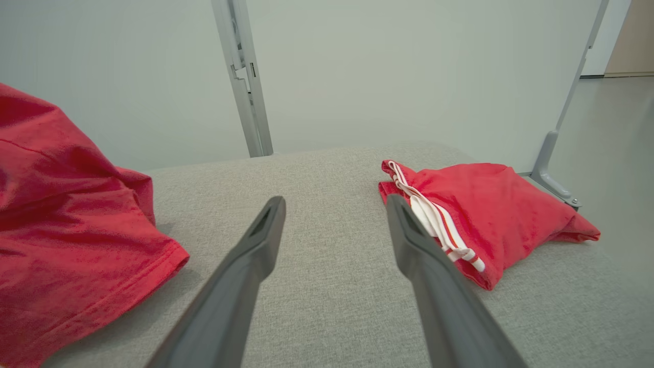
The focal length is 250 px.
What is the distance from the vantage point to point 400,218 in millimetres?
91

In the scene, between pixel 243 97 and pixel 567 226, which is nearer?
pixel 567 226

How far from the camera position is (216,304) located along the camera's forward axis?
0.201 ft

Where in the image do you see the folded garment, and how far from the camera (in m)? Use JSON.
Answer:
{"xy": [475, 214], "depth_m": 0.241}

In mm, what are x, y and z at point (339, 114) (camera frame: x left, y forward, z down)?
(-40, 758, -205)

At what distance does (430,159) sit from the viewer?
43.8 cm

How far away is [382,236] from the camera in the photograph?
0.892 ft

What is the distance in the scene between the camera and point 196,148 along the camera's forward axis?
756 millimetres

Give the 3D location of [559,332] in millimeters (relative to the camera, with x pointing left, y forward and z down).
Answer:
(-178, 182, 114)

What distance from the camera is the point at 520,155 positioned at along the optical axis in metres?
0.88

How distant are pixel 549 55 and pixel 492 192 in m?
0.76

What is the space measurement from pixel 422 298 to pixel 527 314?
0.20m

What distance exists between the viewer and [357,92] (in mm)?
729

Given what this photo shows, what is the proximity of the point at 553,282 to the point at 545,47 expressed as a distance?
807 mm

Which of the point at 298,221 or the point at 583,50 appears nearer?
the point at 298,221

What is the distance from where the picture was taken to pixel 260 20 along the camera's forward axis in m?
0.62

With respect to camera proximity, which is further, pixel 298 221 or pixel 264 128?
pixel 264 128

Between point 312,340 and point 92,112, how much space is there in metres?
0.86
